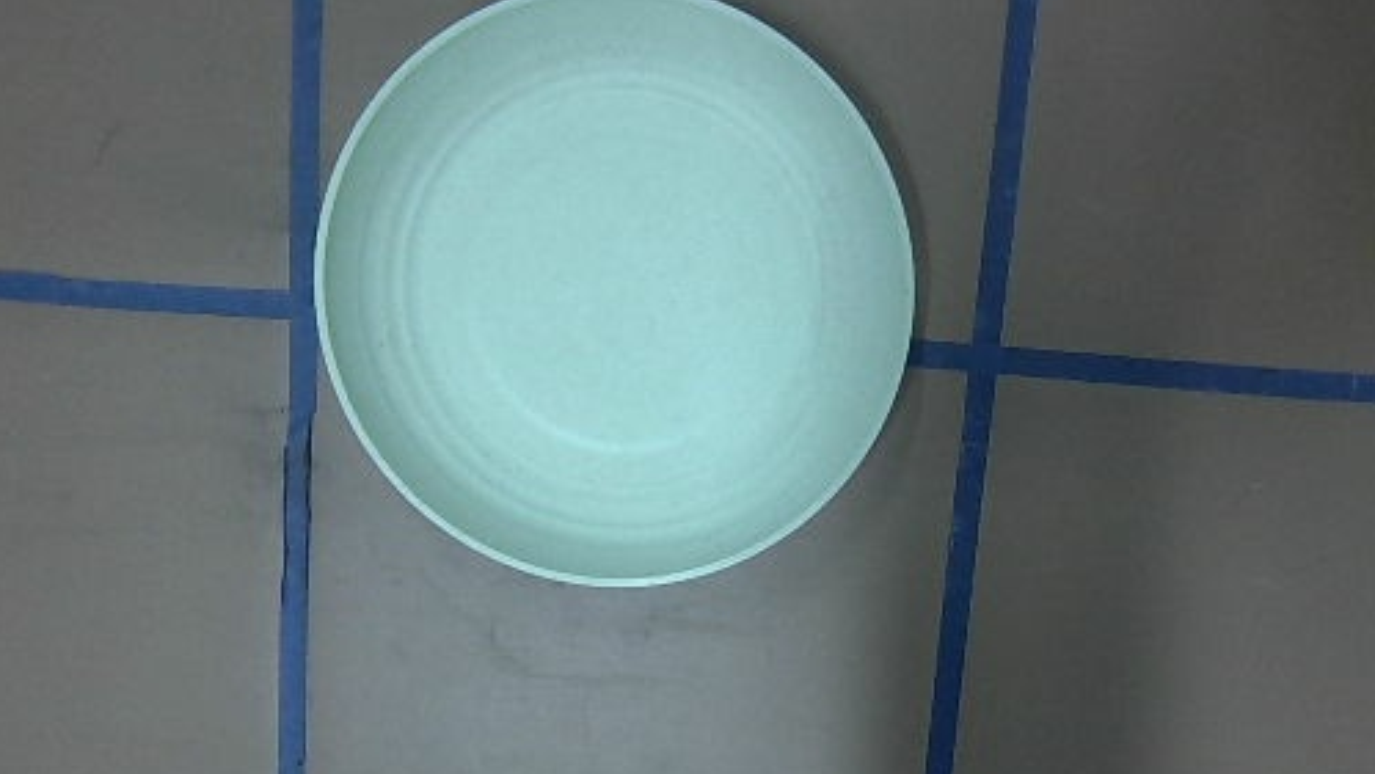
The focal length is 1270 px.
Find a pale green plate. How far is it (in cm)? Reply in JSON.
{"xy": [615, 246], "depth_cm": 44.5}
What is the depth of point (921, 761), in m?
0.48
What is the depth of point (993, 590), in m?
0.47
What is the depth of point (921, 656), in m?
0.47
